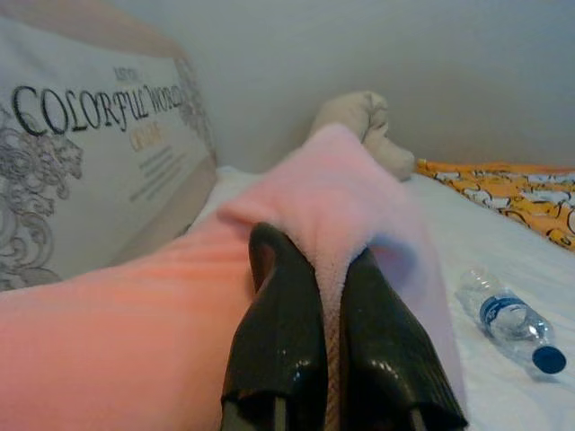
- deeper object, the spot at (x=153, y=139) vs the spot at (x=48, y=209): spot at (x=153, y=139)
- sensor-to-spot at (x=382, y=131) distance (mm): 1229
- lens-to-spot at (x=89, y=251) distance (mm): 431
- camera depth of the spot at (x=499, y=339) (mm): 453
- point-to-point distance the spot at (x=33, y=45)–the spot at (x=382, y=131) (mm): 1003
